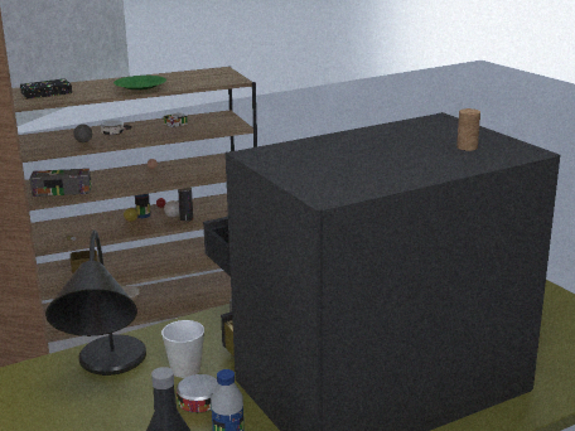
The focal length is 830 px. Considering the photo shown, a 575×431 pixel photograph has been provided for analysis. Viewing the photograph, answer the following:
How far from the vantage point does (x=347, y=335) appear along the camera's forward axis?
1.330m

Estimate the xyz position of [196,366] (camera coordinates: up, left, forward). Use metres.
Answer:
(-0.302, 0.183, 1.668)

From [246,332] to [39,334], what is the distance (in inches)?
49.31

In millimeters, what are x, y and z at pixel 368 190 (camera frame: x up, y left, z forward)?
(38, -126, 1292)

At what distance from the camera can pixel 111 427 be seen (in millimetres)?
1523

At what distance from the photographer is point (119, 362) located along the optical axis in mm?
1692

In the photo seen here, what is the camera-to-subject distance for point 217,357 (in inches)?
68.46

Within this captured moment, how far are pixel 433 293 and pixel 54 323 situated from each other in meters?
0.626

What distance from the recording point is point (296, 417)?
1.433m

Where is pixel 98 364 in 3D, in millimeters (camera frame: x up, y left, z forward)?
(-303, 383, 1685)

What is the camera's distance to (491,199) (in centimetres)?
138.6

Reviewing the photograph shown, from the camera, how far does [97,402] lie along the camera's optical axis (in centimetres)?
159.6

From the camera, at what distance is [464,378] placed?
1506 millimetres

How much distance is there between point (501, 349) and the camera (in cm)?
152.9
